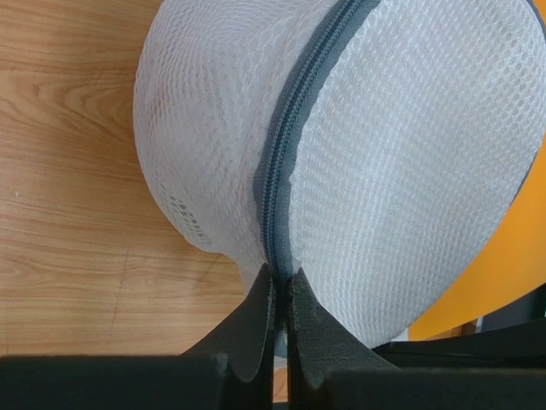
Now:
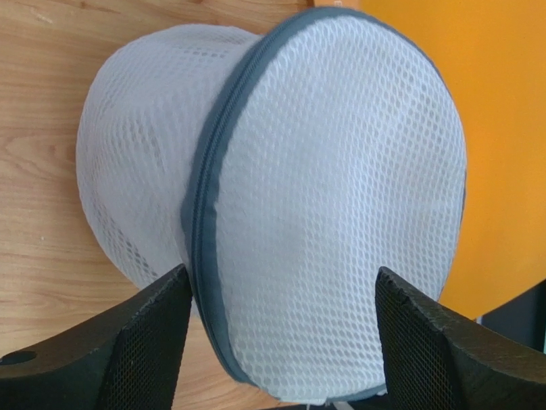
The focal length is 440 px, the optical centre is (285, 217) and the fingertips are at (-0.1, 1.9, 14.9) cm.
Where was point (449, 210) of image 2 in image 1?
[504, 190]
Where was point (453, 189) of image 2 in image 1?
[516, 170]
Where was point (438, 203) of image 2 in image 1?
[496, 182]
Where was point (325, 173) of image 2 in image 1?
[394, 137]
